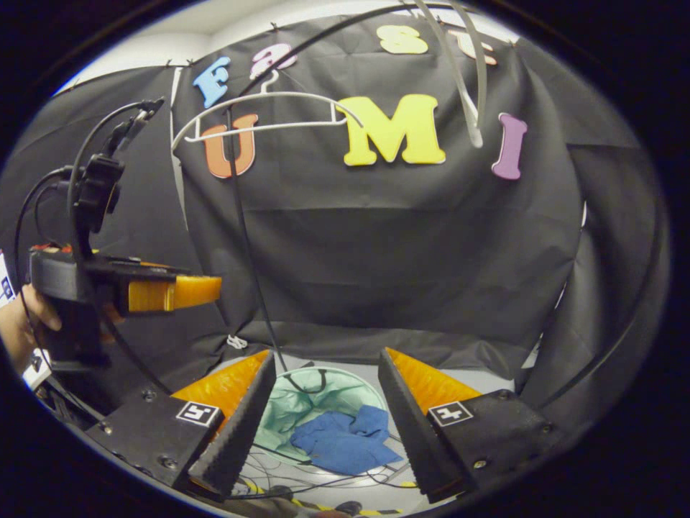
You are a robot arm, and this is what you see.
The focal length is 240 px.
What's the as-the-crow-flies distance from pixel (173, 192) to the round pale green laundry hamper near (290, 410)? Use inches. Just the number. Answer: 40.3
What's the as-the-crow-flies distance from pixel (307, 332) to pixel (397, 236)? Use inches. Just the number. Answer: 27.3
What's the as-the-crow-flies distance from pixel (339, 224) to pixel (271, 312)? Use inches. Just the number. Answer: 23.6
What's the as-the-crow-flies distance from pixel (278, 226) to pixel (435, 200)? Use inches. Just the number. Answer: 22.7
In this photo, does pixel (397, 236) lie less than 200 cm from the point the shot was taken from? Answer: Yes
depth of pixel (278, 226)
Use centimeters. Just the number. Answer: 84.4
